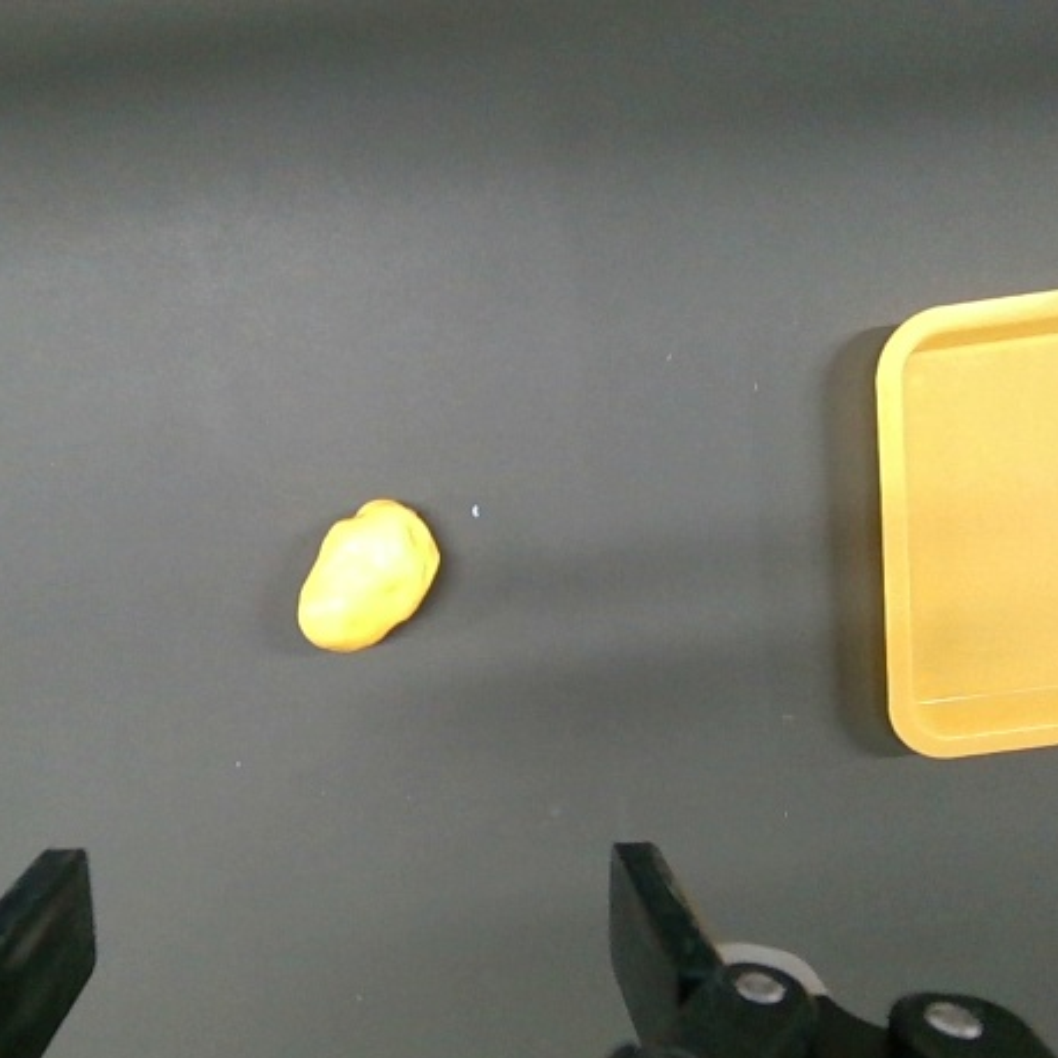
Suppose the image is mirrored across its horizontal midline. Is the potato then right or left of centre?
left
Imagine arms parked at each side of the frame. Which arm, right or left, would need to stretch less to reach the tray at (899, 556)?
right
To push the potato out of the shot without it ever being centred, should the camera turn left or right?
right
